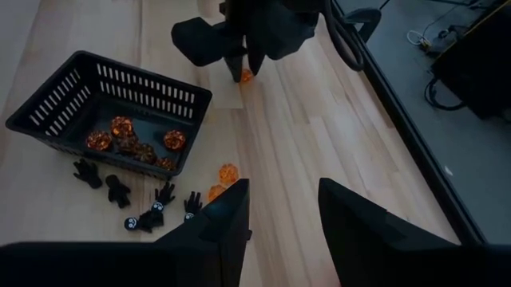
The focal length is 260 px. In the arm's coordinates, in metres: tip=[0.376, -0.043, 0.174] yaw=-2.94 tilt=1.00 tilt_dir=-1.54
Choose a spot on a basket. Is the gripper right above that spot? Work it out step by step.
Basket: pixel (98, 88)
Where the gripper would land: (224, 267)
Offset right in the picture ≈ -0.168 m
Offset up in the picture ≈ 0.186 m
Picture right, in the arm's axes = (cos(yaw), sin(yaw)) = (cos(-2.94), sin(-2.94)) = (-0.980, -0.200)
Picture up, in the arm's axes = (-sin(yaw), cos(yaw)) = (0.200, -0.980)
Move = offset right × picture right + offset up × picture up = -0.168 × (-0.980, -0.200) + 0.186 × (0.200, -0.980) = (0.202, -0.149) m
Goal = tip + move = (0.376, -0.043) + (0.202, -0.149) = (0.578, -0.192) m
Length of the move = √(0.202² + (-0.149)²) = 0.251 m
Lined up (within 0.02 m)? 0.251 ≥ 0.02, so no
